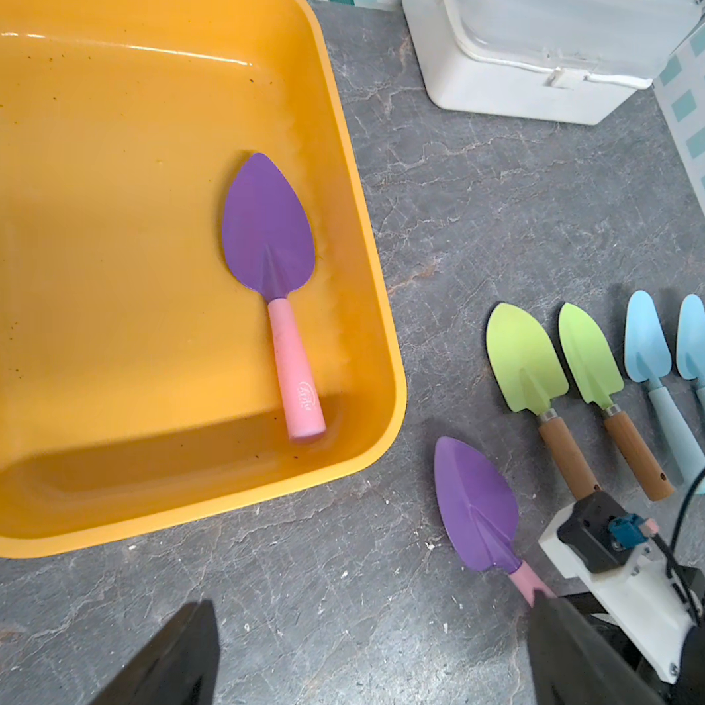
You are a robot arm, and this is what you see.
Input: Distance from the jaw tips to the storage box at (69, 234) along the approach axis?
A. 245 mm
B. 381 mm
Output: A.
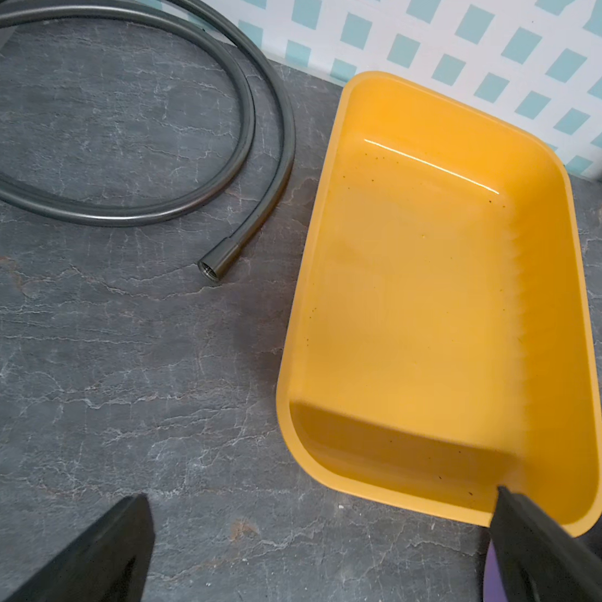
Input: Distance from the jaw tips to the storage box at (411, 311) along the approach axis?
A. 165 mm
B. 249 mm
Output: B.
